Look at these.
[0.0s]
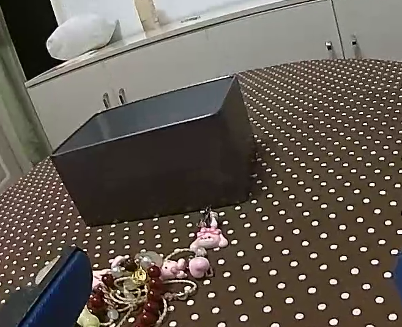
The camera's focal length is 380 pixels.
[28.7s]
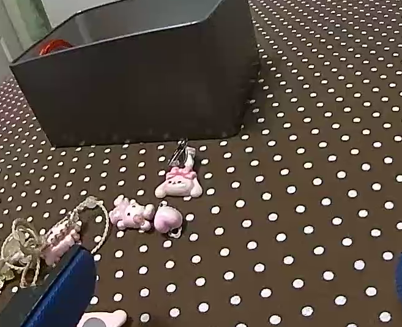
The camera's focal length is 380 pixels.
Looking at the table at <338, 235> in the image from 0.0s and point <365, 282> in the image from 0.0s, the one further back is the table at <338, 235> in the image from 0.0s.
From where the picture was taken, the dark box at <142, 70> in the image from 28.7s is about 19.1 centimeters away.
